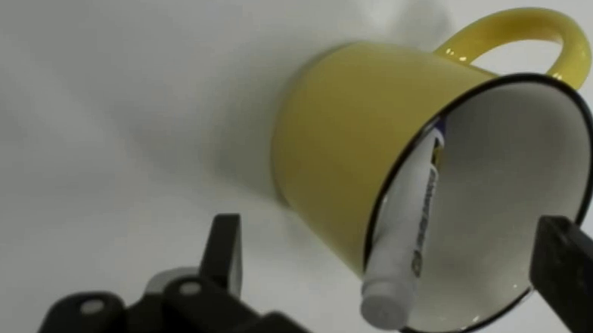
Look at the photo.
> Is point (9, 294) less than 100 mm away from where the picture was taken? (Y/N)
N
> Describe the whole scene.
A yellow mug with a dark rim and a pale interior lies tipped over on a plain whitish surface. A white marker rests inside it, with one end at the mug's opening. Black gripper parts show along the bottom and right edges.
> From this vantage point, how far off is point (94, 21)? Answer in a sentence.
Point (94, 21) appears at a camera distance of 187 mm.
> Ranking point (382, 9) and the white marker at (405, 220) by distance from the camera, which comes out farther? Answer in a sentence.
Between point (382, 9) and the white marker at (405, 220), the greater distance from the camera belongs to point (382, 9).
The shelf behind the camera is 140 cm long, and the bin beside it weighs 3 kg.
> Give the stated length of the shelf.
140 cm.
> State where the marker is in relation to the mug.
Inside the mug.
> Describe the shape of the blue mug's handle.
The mug is yellow, not blue; its handle is a curved loop.
